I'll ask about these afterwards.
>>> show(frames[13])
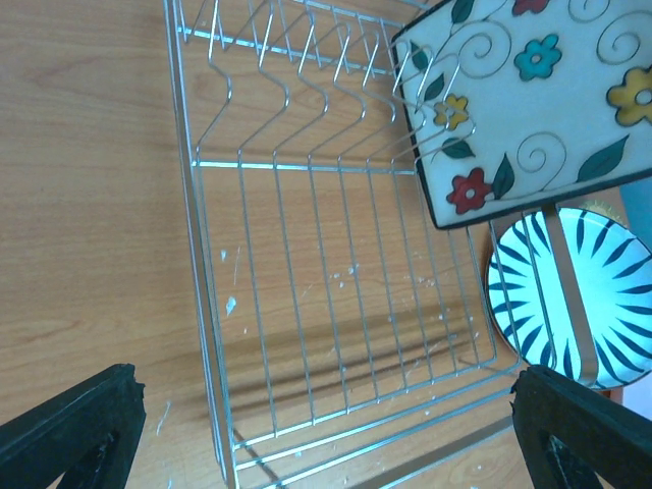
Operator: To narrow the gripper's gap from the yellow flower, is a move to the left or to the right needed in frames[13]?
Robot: Right
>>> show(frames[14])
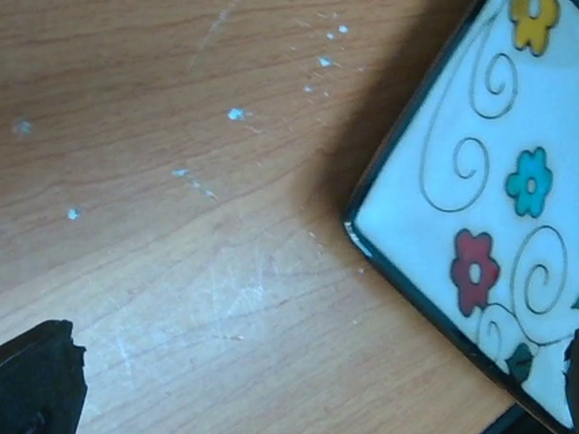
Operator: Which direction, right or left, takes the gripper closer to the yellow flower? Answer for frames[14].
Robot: Right
